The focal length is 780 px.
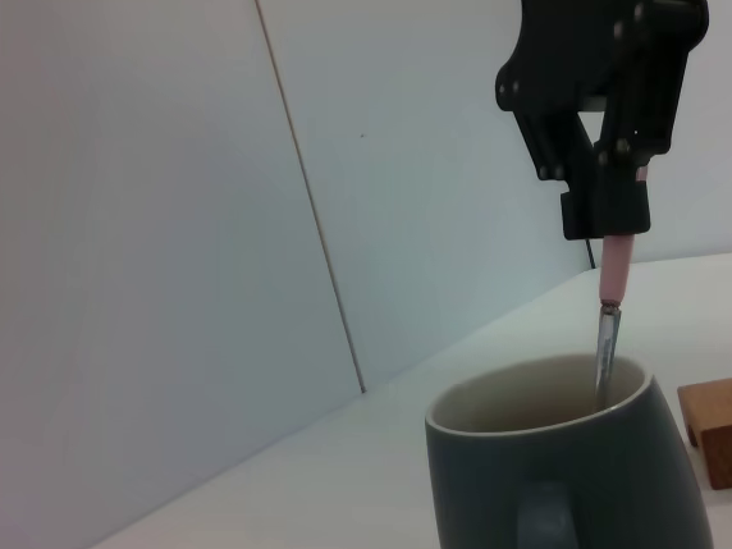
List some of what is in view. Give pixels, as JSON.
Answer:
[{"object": "pink spoon", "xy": [614, 273]}]

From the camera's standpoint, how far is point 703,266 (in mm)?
810

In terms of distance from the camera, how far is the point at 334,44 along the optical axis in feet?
2.160

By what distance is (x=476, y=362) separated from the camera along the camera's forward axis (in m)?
0.676

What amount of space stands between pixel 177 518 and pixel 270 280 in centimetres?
18.8

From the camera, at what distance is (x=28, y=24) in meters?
0.483

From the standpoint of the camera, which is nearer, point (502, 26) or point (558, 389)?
point (558, 389)

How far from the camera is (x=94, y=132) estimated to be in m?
0.509

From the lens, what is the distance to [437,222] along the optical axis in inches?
29.23

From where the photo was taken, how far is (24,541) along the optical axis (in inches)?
18.38

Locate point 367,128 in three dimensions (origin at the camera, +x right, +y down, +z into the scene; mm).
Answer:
(2, -128, 683)

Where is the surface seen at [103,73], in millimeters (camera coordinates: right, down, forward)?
(-172, -132, 515)

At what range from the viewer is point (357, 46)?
678mm

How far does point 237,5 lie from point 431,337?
0.335 m

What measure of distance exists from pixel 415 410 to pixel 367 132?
0.248 meters

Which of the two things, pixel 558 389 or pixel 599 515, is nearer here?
pixel 599 515

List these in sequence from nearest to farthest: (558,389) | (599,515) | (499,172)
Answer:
(599,515) → (558,389) → (499,172)

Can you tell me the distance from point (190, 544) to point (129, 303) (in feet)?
0.532
